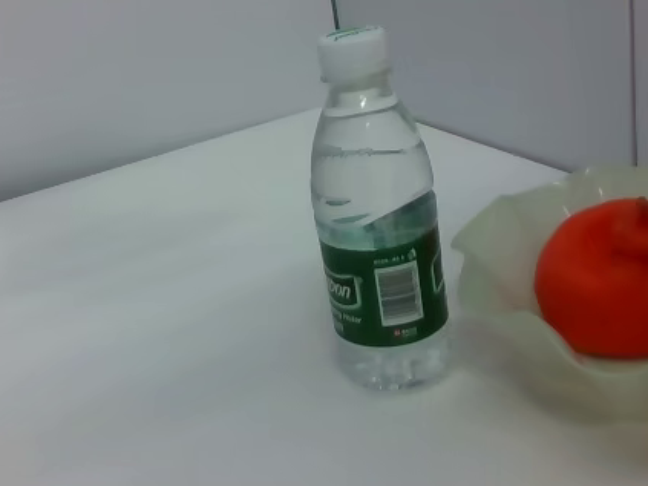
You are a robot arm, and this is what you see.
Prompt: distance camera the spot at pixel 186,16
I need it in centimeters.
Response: 89 centimeters

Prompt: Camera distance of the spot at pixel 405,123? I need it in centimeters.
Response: 44 centimeters

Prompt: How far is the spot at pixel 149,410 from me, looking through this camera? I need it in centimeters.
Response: 50 centimeters

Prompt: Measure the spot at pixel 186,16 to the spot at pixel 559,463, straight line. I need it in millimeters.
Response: 622 millimeters

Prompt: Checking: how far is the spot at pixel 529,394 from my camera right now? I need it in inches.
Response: 18 inches

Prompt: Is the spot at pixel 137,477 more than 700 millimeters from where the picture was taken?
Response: No

